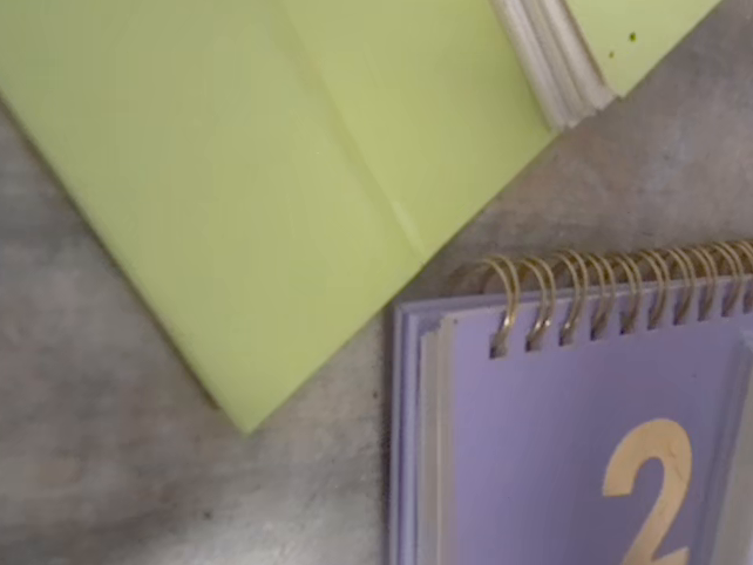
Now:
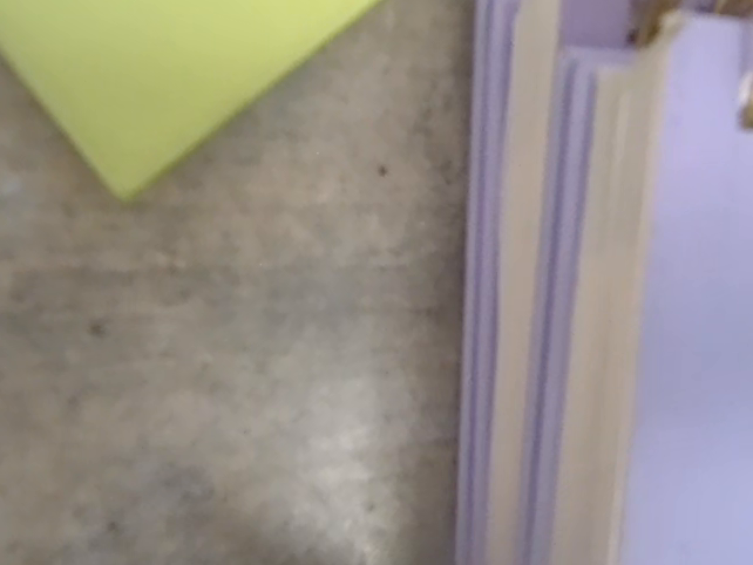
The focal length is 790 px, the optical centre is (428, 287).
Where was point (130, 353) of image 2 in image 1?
[226, 528]
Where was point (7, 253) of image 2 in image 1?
[160, 472]
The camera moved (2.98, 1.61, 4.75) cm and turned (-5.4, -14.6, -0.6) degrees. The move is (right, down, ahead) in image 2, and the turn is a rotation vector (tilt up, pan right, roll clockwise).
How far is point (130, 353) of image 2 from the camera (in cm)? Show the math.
In image 1: (226, 528)
Lens distortion: small, but non-square pixels can throw off triangulation
Depth ≈ 7.7 cm
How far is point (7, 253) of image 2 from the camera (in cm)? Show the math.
In image 1: (160, 472)
Lens distortion: small, but non-square pixels can throw off triangulation
Depth ≈ 7.2 cm
